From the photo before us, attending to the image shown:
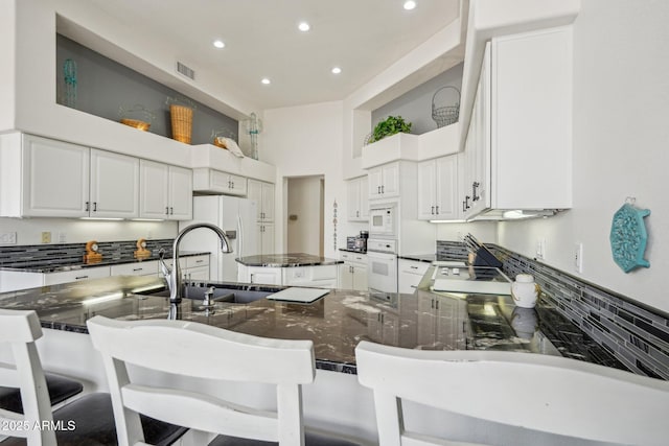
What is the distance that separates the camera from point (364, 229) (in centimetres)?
556

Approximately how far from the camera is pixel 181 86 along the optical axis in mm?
4562

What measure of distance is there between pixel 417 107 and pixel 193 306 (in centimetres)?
439

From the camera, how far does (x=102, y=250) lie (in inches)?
148

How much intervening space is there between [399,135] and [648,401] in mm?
4092

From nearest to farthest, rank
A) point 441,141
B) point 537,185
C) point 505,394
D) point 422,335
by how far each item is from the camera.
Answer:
1. point 505,394
2. point 422,335
3. point 537,185
4. point 441,141

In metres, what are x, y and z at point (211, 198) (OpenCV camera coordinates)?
(-1.78, -0.35, 4.68)

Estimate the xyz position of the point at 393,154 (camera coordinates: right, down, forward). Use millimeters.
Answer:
(779, -910, 4254)

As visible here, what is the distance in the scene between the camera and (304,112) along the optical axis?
6047 mm

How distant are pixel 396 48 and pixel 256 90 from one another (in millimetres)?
2483

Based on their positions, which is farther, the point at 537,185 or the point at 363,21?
the point at 363,21

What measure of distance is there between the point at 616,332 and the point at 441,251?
359cm

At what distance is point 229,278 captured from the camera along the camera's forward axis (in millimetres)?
4797

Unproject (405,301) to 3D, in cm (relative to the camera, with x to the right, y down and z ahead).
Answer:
(33, 36, 150)

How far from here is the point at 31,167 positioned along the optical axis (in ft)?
9.27

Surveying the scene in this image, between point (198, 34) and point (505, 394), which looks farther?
point (198, 34)

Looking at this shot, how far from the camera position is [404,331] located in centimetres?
106

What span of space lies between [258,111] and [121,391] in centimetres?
606

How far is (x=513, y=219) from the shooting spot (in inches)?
101

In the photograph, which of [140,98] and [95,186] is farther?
[140,98]

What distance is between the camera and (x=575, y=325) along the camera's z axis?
1.15m

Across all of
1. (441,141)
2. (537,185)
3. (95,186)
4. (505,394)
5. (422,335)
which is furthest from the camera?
(441,141)

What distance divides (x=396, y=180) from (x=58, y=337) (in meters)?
3.69
